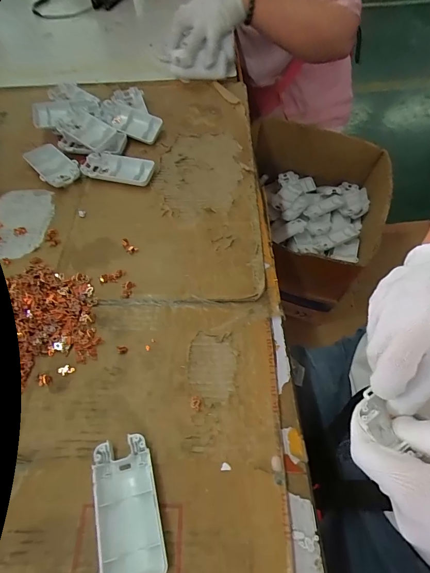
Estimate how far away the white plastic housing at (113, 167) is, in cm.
46.9
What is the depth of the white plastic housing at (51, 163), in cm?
47.5
